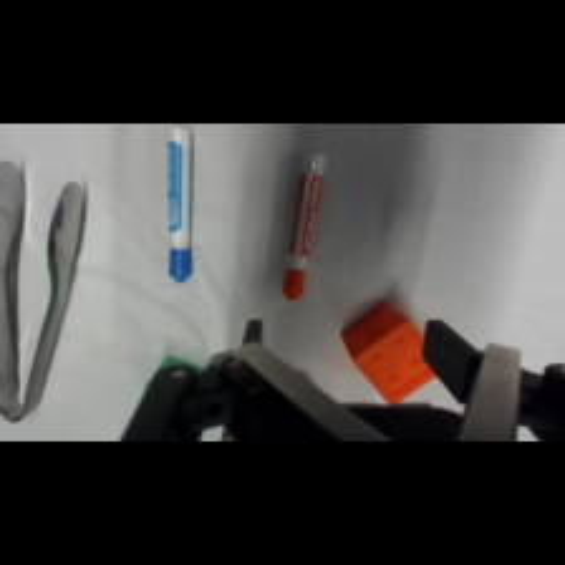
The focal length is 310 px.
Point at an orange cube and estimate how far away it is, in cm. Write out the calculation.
Pixel: (387, 349)
Opposite edges: (363, 373), (417, 332)
Size in the image = sqrt((417 - 363)^2 + (373 - 332)^2) = 68 px
Actual size: about 5.5 cm
Depth = focal length * actual size / size in the image = 310 * 5.5 / 68 = 25.1 cm
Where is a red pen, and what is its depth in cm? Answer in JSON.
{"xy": [314, 172], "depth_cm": 24.7}
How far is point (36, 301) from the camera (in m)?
0.283
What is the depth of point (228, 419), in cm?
10.6
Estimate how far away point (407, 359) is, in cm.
24.9
